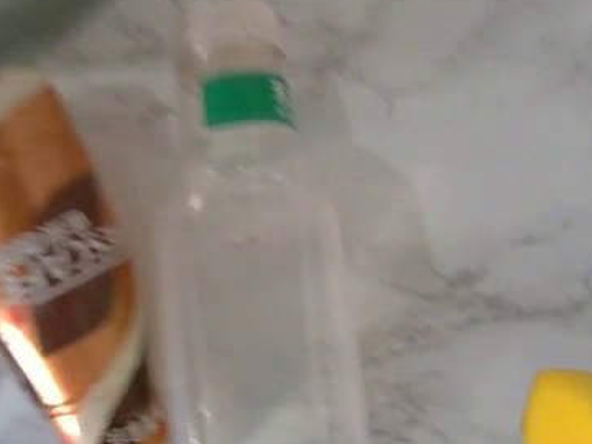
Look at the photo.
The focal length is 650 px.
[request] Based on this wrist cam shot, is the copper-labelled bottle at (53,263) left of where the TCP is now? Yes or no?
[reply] yes
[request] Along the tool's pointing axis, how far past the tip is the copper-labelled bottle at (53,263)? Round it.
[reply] 4 inches
